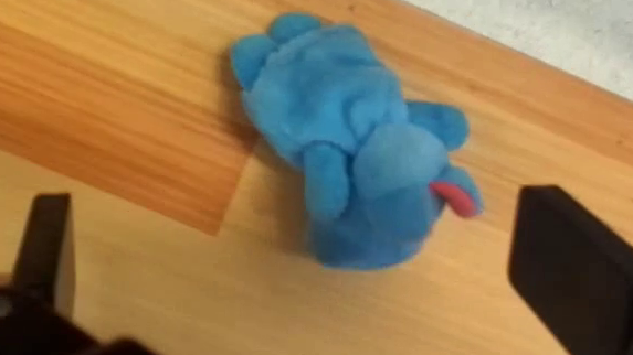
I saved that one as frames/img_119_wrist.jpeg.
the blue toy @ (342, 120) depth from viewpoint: 205 millimeters
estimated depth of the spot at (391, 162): 202 millimeters
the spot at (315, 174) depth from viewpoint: 205 millimeters
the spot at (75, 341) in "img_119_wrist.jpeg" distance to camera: 102 millimeters
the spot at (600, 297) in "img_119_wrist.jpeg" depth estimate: 143 millimeters
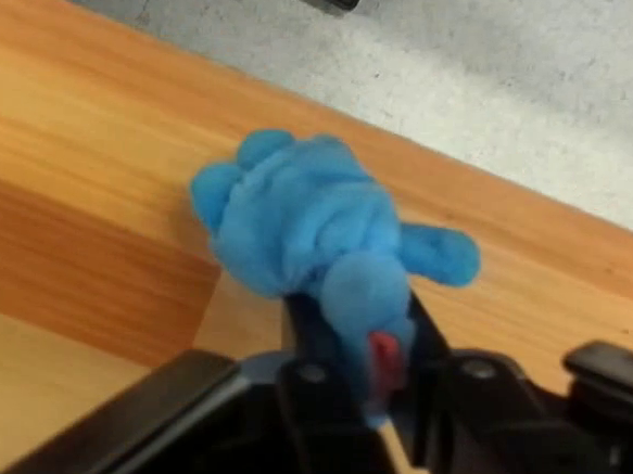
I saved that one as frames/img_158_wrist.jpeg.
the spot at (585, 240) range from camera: 218 millimeters
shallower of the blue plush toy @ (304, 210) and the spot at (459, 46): the blue plush toy @ (304, 210)
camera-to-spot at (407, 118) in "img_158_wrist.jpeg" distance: 838 millimeters
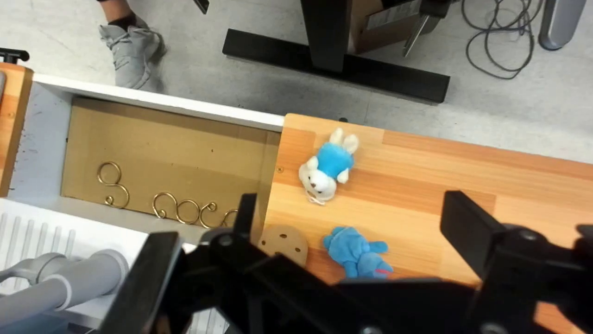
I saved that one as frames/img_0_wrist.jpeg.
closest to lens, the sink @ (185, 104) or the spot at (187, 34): the sink @ (185, 104)
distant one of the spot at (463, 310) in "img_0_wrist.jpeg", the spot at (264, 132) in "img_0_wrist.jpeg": the spot at (264, 132) in "img_0_wrist.jpeg"
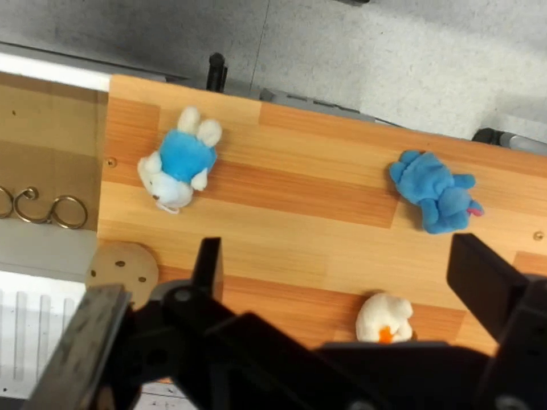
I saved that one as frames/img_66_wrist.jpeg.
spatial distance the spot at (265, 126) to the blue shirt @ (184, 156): 65 millimeters
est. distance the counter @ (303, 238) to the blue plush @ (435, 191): 104 millimeters
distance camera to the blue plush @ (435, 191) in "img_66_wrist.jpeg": 305 millimeters
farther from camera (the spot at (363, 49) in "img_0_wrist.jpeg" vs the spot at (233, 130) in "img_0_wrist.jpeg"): the spot at (363, 49) in "img_0_wrist.jpeg"
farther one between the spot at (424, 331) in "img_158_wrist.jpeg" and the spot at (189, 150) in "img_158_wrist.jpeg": the spot at (189, 150) in "img_158_wrist.jpeg"
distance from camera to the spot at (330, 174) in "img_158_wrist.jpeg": 183 millimeters
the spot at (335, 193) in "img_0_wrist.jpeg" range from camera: 362 millimeters
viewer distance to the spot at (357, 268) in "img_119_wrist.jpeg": 219 millimeters
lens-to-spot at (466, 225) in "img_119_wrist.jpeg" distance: 238 millimeters
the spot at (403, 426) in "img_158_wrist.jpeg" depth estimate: 146 millimeters
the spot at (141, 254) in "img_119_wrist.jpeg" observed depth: 214 millimeters
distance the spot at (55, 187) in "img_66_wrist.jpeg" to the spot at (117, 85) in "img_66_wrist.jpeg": 164 millimeters
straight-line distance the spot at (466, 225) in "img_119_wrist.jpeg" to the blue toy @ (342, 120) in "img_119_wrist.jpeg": 55 millimeters
